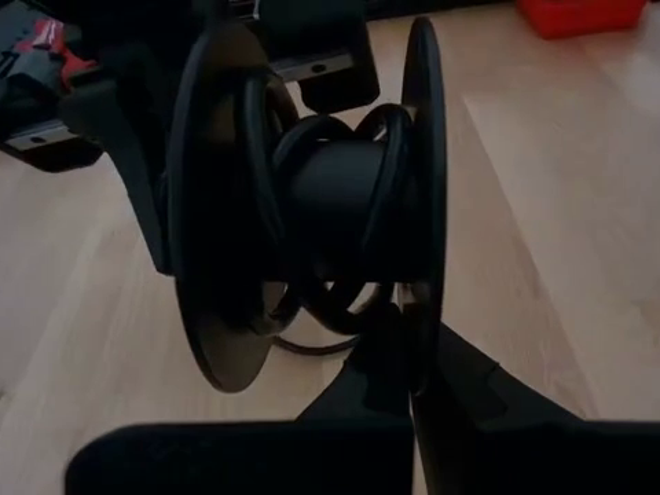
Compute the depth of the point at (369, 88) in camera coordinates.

8.3 inches

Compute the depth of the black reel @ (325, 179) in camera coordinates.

4.0 inches

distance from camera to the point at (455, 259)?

10.5 inches

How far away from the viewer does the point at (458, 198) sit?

11.7 inches

